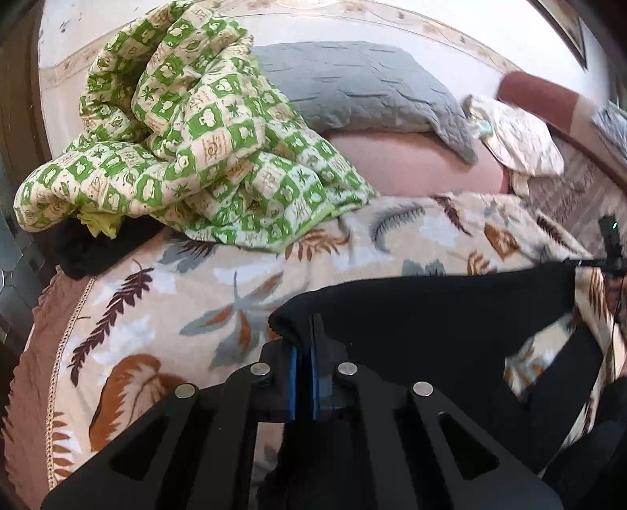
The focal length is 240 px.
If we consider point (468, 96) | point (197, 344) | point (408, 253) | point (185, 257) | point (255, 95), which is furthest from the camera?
point (468, 96)

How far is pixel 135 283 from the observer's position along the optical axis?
0.294 metres

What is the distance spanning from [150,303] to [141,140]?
0.299 metres

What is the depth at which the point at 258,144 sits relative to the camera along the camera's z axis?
300mm

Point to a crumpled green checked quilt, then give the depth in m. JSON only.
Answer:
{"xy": [176, 136], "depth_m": 0.275}

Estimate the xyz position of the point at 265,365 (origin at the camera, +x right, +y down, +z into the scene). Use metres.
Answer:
(-0.015, 0.036, 0.074)

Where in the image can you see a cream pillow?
(517, 140)

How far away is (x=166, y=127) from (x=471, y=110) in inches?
36.95

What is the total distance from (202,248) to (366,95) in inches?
16.72

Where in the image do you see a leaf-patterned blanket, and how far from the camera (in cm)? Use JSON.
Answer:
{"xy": [164, 311], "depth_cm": 26.7}

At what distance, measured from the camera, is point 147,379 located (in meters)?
0.184

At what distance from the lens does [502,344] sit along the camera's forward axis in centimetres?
18.6

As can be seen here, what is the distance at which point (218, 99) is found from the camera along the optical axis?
0.790 feet

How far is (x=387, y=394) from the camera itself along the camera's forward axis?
6.1 cm

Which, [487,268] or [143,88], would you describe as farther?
[487,268]

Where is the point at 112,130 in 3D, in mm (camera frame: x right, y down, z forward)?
(-336, -213, 266)

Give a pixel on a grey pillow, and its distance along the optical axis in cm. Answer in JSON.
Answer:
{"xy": [354, 88], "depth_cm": 40.4}

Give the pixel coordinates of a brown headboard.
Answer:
[545,100]

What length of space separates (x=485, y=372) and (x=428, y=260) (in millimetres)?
238

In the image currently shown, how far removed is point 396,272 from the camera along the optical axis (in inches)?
13.92

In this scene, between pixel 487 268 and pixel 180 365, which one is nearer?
pixel 180 365

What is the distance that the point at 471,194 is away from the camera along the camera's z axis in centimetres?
58.8

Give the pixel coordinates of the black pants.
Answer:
(434, 315)
